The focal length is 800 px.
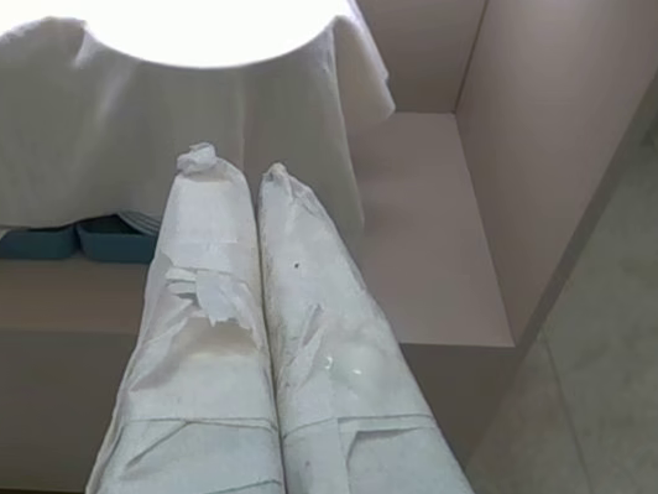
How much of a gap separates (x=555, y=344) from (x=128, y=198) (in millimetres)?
811

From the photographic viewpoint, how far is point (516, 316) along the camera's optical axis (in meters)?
0.802

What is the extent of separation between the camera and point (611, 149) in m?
0.618

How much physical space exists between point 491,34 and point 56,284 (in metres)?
0.531

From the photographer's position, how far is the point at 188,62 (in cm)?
63.3

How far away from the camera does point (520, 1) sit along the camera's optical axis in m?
0.817

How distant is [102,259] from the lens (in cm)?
80.1

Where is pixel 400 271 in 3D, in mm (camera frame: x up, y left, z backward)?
(-25, -69, -851)

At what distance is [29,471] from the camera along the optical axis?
0.966 m

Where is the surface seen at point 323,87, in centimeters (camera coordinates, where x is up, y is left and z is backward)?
(13.6, 0.7, -69.5)

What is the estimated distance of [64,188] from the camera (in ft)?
2.348

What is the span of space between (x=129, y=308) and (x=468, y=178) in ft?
1.368

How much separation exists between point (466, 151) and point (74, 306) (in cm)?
48.5

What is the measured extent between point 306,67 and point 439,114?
15.25 inches

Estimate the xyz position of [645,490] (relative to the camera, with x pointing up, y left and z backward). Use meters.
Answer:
(-0.337, -0.426, -1.193)

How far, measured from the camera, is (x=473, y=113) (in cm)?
95.6

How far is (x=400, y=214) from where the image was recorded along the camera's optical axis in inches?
35.60

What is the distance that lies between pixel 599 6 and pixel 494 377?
0.373m
